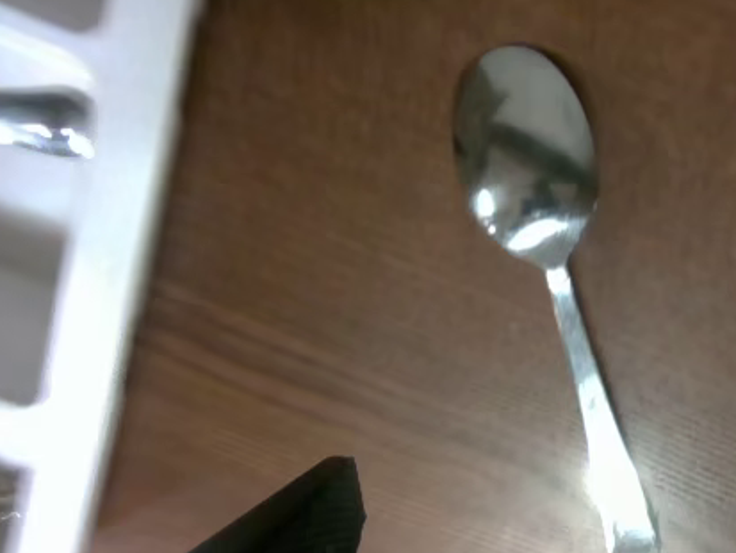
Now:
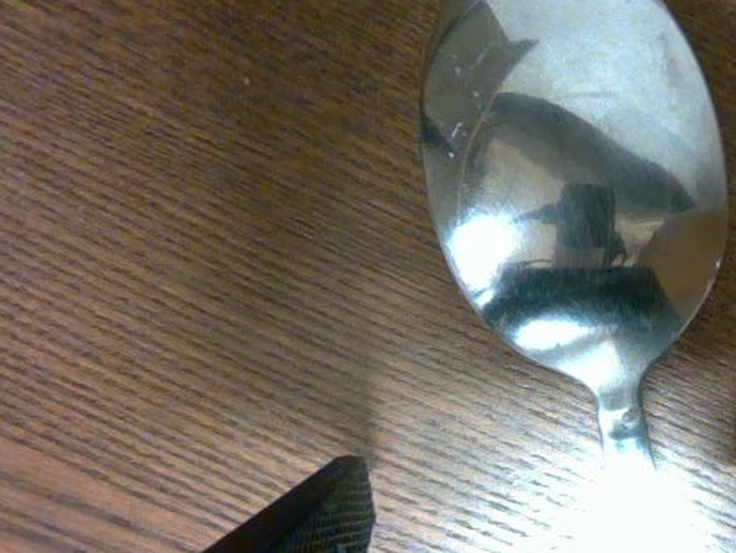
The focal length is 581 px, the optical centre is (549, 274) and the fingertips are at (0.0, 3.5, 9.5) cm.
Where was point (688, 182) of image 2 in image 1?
[579, 168]
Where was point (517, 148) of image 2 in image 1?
[500, 151]
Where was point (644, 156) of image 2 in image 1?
[557, 158]
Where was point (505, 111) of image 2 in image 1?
[493, 132]
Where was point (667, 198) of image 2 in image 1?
[569, 176]
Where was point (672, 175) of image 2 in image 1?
[571, 166]
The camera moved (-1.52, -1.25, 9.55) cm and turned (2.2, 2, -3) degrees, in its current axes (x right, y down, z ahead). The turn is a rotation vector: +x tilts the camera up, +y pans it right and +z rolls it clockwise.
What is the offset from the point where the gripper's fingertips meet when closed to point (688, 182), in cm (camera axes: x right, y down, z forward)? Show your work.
Match in image 1: (579, 168)
Lens distortion: small
With the camera's turn undone = (579, 168) rotated by (-2.2, -2, 3) degrees = (563, 192)
Disparity in x = 563 - 688 = -125 px
Pixels from centre = 563 - 549 = 14 px
Depth = (focal length × move right - pixels from centre × move ahead) / disparity = (581 × (-1.52) - 14 × 9.55) / (-125) = (-883.12 - 133.7) / (-125) = -1016.82 / (-125) = 8.1 cm
Right of the camera = (x - centre x) × depth / focal length = (688 - 549) × 8.1 / 581 = 1.9 cm
Down from the camera = (y - centre y) × depth / focal length = (182 - 274) × 8.1 / 581 = -1.3 cm
From the fingertips = (right, down, depth) - fingertips = (1.9, -1.3, 8.1) - (0.0, 3.5, 9.5) = (1.9, -4.8, -1.4) cm
Would closing now pinch that exact spot? no
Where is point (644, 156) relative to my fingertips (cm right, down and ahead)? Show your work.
Match in image 1: (557, 158)
Lens distortion: small
With the camera's turn undone = (557, 158) rotated by (-2.2, -2, 3) degrees = (542, 181)
Disparity in x = 542 - 644 = -102 px
Pixels from centre = 542 - 549 = -7 px
Depth = (focal length × move right - pixels from centre × move ahead) / disparity = (581 × (-1.52) - (-7) × 9.55) / (-102) = (-883.12 - (-66.85)) / (-102) = -816.27 / (-102) = 8.0 cm
Right of the camera = (x - centre x) × depth / focal length = (644 - 549) × 8.0 / 581 = 1.3 cm
Down from the camera = (y - centre y) × depth / focal length = (156 - 274) × 8.0 / 581 = -1.6 cm
From the fingertips = (right, down, depth) - fingertips = (1.3, -1.6, 8.0) - (0.0, 3.5, 9.5) = (1.3, -5.1, -1.5) cm
Would closing now pinch that exact spot? no
